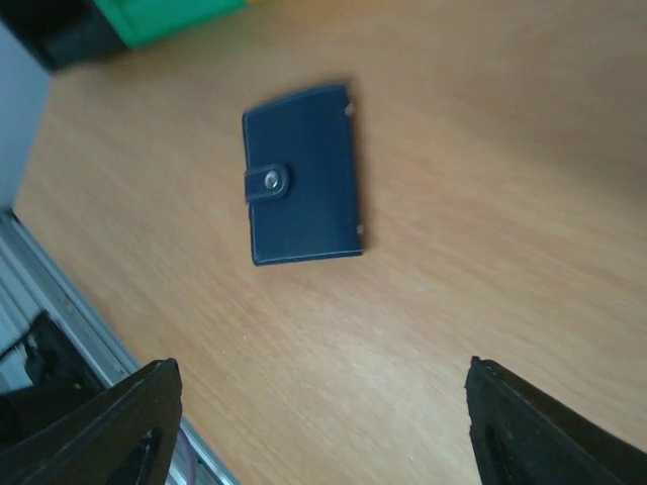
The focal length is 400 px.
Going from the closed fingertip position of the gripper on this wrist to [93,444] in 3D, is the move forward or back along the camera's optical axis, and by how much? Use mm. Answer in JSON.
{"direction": "back", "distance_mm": 35}

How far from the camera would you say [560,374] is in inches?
7.47

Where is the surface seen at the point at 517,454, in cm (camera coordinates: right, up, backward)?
(3.6, -3.9, -7.1)

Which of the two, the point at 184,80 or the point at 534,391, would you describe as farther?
the point at 184,80

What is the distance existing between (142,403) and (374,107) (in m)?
0.209

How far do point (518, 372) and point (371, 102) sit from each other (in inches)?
6.70

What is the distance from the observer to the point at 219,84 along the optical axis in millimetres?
303

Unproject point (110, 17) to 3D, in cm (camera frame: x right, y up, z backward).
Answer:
(-16.0, 16.9, -29.9)

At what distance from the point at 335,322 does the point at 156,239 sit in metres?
0.182

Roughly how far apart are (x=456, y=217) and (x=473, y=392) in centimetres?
13.9

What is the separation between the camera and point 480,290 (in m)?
0.208

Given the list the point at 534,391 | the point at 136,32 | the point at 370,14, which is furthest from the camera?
the point at 136,32

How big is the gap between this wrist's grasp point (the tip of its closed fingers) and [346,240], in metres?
0.140

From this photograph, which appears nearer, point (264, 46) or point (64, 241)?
point (264, 46)

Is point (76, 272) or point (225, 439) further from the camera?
point (76, 272)

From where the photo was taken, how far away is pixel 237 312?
293 mm

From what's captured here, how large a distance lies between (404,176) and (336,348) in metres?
0.114

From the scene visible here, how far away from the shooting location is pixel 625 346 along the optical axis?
0.177 meters

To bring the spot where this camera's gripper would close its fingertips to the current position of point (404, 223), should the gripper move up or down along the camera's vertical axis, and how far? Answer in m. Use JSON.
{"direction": "up", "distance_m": 0.043}

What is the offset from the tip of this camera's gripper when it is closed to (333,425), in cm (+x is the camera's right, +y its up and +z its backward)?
(0.7, -8.5, -15.7)

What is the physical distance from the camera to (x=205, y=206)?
0.310 meters

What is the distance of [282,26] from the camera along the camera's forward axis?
274mm

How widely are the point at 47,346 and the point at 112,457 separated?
0.425 meters

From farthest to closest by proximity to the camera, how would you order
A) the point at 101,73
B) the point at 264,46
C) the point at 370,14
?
the point at 101,73, the point at 264,46, the point at 370,14

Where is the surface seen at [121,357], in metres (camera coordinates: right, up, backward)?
(-0.184, -0.109, -0.365)

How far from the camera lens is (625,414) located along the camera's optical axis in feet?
0.581

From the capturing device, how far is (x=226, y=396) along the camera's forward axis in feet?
0.977
